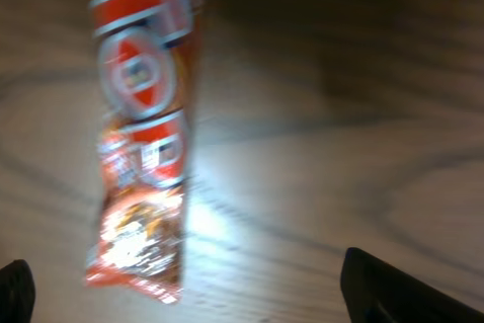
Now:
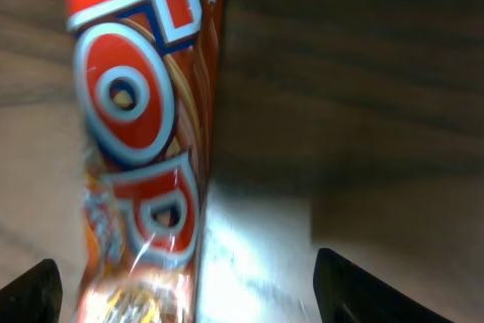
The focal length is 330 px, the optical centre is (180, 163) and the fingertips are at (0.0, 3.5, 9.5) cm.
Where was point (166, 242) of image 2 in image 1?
[167, 171]
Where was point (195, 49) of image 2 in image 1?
[187, 44]
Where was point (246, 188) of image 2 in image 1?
[222, 135]
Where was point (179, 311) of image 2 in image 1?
[173, 222]
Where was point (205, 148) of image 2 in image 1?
[193, 107]
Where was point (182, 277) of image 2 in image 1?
[176, 197]
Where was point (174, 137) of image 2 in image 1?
[175, 100]
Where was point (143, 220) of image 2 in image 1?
[149, 156]
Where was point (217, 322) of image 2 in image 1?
[199, 235]
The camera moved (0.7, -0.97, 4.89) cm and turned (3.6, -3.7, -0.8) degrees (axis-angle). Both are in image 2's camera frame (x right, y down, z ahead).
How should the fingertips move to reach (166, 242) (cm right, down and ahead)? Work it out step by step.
Same point in image 1: (167, 171)
Lens distortion: small
With the camera's turn undone = (167, 171) rotated by (-3.6, 3.7, 0.8) degrees = (188, 192)
Parallax in y = 192 − 242 = -50 px
Pixels from centre = 192 − 163 = 29 px
Depth = (focal length × move down − pixels from centre × move ahead) / parallax = (330 × (-0.97) − 29 × 4.89) / (-50) = (-320.1 − 141.81) / (-50) = -461.91 / (-50) = 9.2 cm
Right of the camera = (x − centre x) × depth / focal length = (166 − 180) × 9.2 / 330 = -0.4 cm
Down from the camera = (y − centre y) × depth / focal length = (242 − 163) × 9.2 / 330 = 2.2 cm
Offset = (right, down, depth) − fingertips = (-0.4, 2.2, 9.2) − (0.0, 3.5, 9.5) = (-0.4, -1.3, -0.3) cm
Between the fingers? maybe
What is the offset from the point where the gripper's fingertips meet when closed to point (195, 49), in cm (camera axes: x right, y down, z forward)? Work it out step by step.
Same point in image 1: (187, 44)
Lens distortion: small
With the camera's turn undone = (187, 44) rotated by (-3.6, 3.7, 0.8) degrees = (210, 67)
Parallax in y = 67 − 49 = 18 px
Pixels from centre = 67 − 163 = -96 px
Depth = (focal length × move down − pixels from centre × move ahead) / parallax = (330 × (-0.97) − (-96) × 4.89) / 18 = (-320.1 − (-469.44)) / 18 = 149.34 / 18 = 8.3 cm
Right of the camera = (x − centre x) × depth / focal length = (195 − 180) × 8.3 / 330 = 0.4 cm
Down from the camera = (y − centre y) × depth / focal length = (49 − 163) × 8.3 / 330 = -2.9 cm
Offset = (right, down, depth) − fingertips = (0.4, -2.9, 8.3) − (0.0, 3.5, 9.5) = (0.4, -6.4, -1.2) cm
Between the fingers? no
